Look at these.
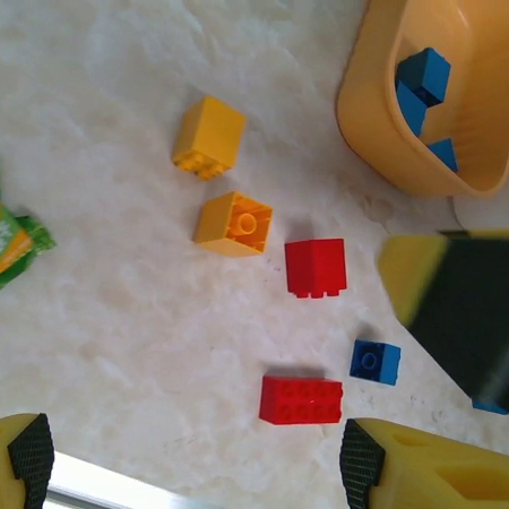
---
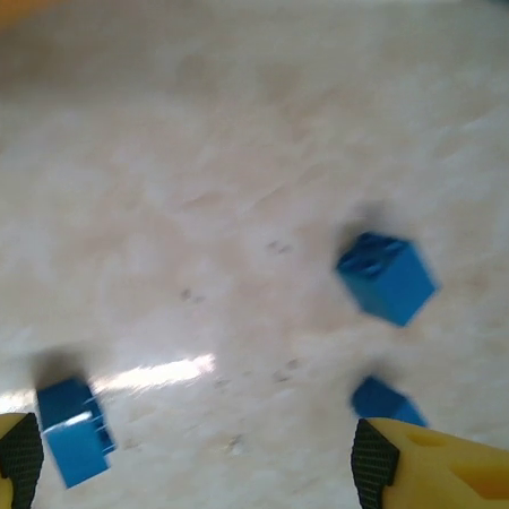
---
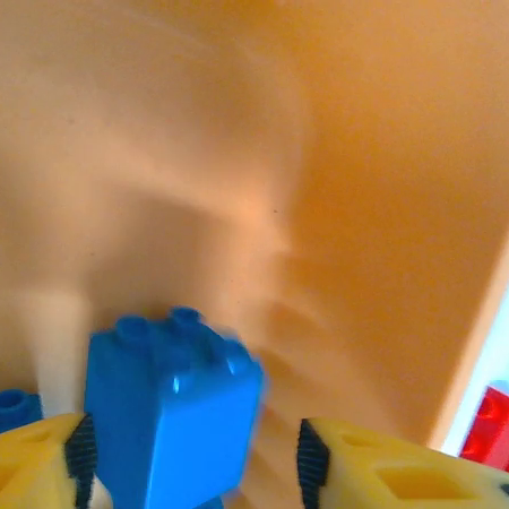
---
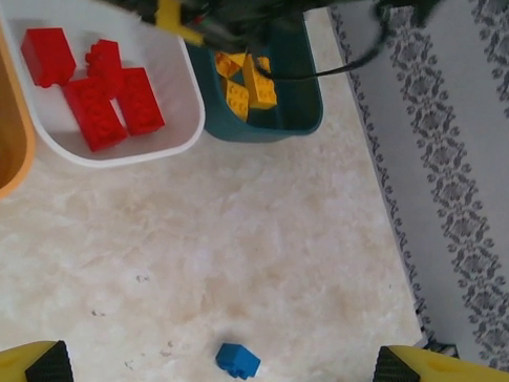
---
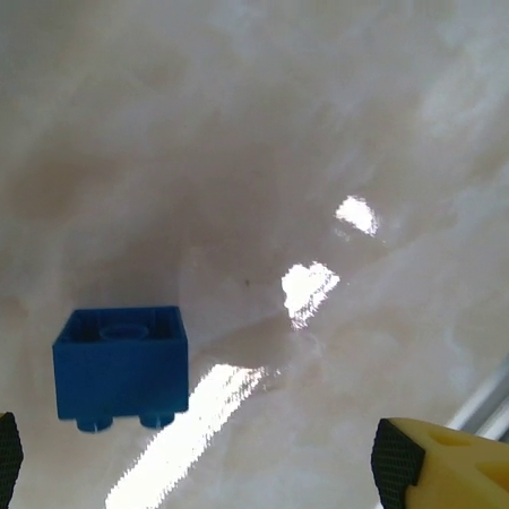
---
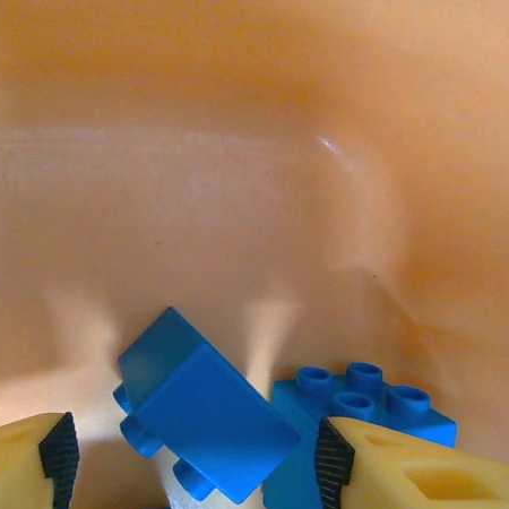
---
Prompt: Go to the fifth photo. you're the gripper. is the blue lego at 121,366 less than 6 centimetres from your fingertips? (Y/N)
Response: Y

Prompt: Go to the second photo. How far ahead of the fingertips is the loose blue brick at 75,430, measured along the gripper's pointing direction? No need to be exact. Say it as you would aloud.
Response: six centimetres

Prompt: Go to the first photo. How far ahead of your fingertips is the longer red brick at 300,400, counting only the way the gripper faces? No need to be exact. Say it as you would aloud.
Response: eighteen centimetres

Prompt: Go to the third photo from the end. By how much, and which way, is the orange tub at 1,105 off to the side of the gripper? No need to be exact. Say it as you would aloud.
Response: seventeen centimetres left

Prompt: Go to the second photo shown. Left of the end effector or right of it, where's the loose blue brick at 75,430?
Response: left

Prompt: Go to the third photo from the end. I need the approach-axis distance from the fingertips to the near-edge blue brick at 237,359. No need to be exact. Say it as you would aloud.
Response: twenty-three centimetres

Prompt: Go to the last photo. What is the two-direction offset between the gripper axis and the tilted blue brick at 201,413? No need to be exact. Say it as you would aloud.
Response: zero centimetres right, one centimetre up

